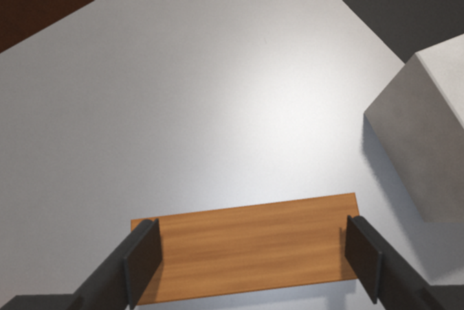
**side-to-side offset of the block at x=252, y=248 from fingertips
Give it in cm. Format: JSON Count left as positive.**
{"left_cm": 0.1}

**In the wrist camera's image, what's the vertical gap between the block at x=252, y=248 and the gripper's pointing direction, in cm? Format: JSON Use signs: + is down.**
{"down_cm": 1.0}

**Along the approach direction, how far is the block at x=252, y=248 past the fingertips, in cm? Format: JSON**
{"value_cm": 0.6}

